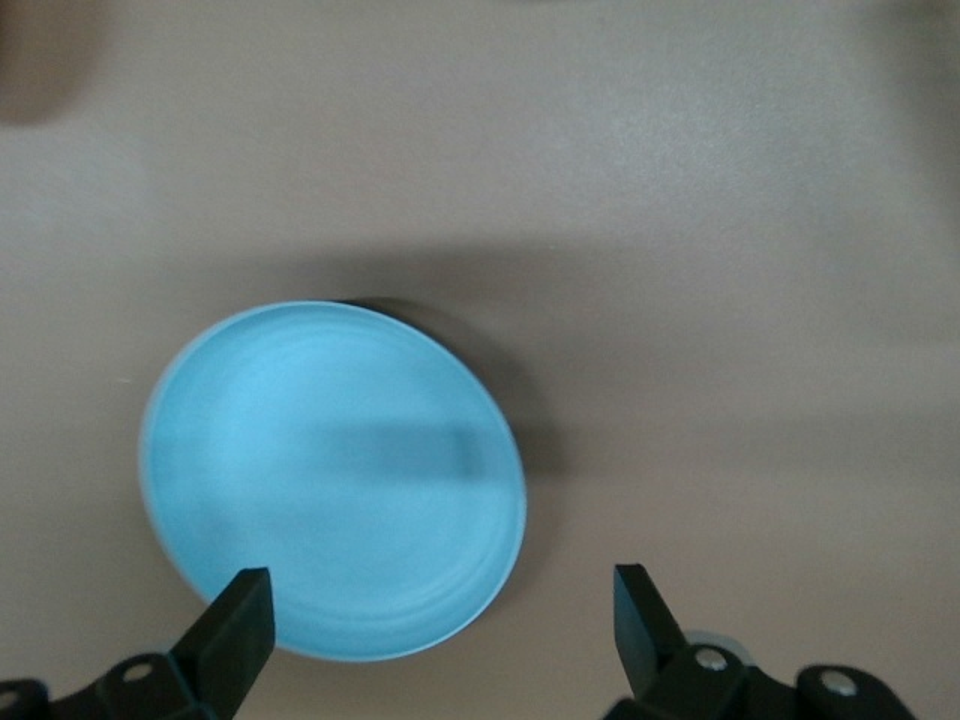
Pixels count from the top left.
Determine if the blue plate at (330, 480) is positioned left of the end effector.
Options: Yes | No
Yes
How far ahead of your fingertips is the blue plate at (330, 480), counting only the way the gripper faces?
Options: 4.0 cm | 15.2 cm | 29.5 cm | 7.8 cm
15.2 cm
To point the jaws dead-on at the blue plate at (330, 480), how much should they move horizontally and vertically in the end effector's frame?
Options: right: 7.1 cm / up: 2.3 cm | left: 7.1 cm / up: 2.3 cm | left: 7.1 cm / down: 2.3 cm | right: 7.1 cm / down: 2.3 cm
left: 7.1 cm / down: 2.3 cm
